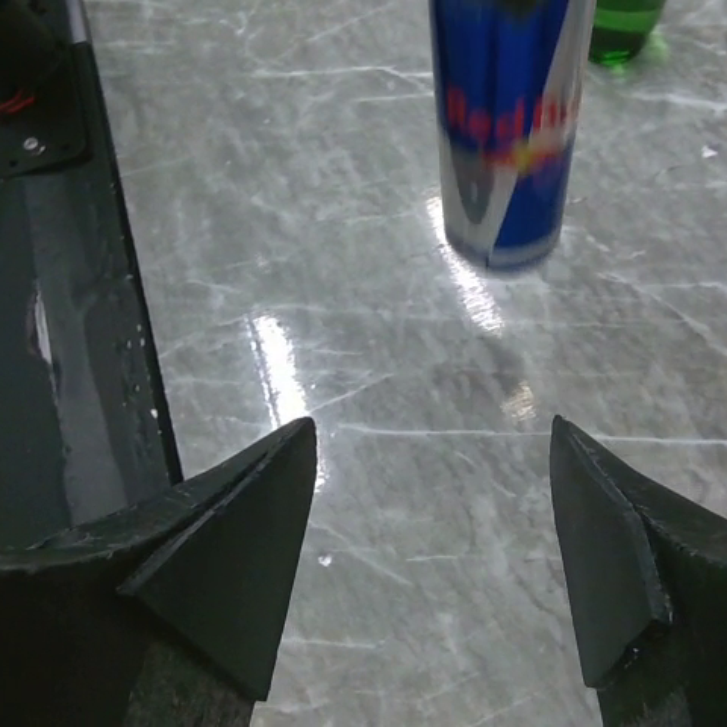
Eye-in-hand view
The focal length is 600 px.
Input: How far does the hand have to reach forward to get level with the can at (508,56)? Measure in mm.
Output: Approximately 112 mm
Input: how much left or right till im lined up with the can at (508,56)
Measure in mm.
Output: Right: 23 mm
Input: How much space is there between your fingertips and the green bottle at (626,23)? Measure in mm.
Output: Approximately 388 mm
